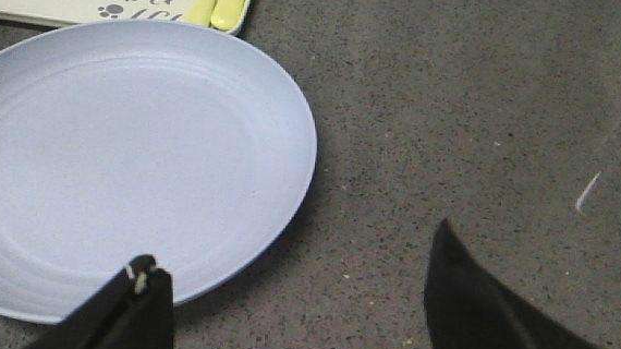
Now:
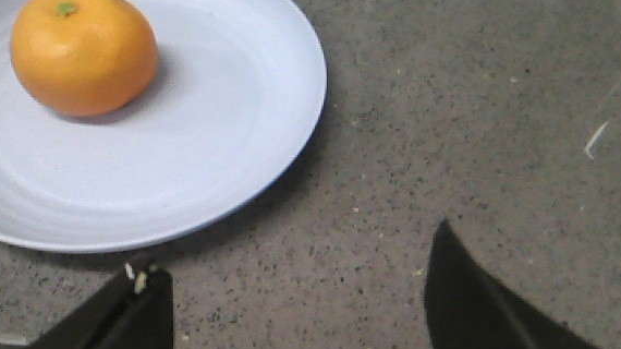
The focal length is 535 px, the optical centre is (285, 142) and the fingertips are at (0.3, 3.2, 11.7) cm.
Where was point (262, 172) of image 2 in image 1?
[254, 240]
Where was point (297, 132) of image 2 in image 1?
[288, 199]
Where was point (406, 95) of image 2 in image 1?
[395, 159]
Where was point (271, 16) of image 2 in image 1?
[264, 83]
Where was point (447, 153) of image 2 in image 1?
[435, 217]
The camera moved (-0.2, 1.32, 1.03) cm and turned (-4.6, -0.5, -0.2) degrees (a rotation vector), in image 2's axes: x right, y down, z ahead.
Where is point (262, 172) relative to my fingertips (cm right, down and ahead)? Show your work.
Match in image 1: (254, 240)
Lens distortion: small
With the camera's turn undone = (254, 240) rotated by (4.6, 0.5, 0.2) degrees = (259, 196)
Shift in y = 196 - 172 = 24 px
Pixels from centre = 196 - 142 = 54 px
Depth = (focal length × move down - pixels from centre × move ahead) / shift = (535 × 1.32 - 54 × 1.03) / 24 = (706.2 - 55.62) / 24 = 650.58 / 24 = 27.1 cm
Right of the camera = (x - centre x) × depth / focal length = (262 - 285) × 27.1 / 535 = -1.2 cm
Down from the camera = (y - centre y) × depth / focal length = (172 - 142) × 27.1 / 535 = 1.5 cm
Offset = (right, down, depth) - fingertips = (-1.2, 1.5, 27.1) - (0.3, 3.2, 11.7) = (-1.5, -1.7, 15.4) cm
Is that point where the fingertips would close? no
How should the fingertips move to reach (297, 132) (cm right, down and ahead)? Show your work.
Match in image 1: (288, 199)
Lens distortion: small
With the camera's turn undone = (288, 199) rotated by (4.6, 0.5, 0.2) degrees = (293, 156)
Shift in y = 156 - 132 = 24 px
Pixels from centre = 156 - 142 = 14 px
Depth = (focal length × move down - pixels from centre × move ahead) / shift = (535 × 1.32 - 14 × 1.03) / 24 = (706.2 - 14.42) / 24 = 691.78 / 24 = 28.8 cm
Right of the camera = (x - centre x) × depth / focal length = (297 - 285) × 28.8 / 535 = 0.6 cm
Down from the camera = (y - centre y) × depth / focal length = (132 - 142) × 28.8 / 535 = -0.5 cm
Offset = (right, down, depth) - fingertips = (0.6, -0.5, 28.8) - (0.3, 3.2, 11.7) = (0.3, -3.7, 17.1) cm
Is that point where the fingertips would close? no
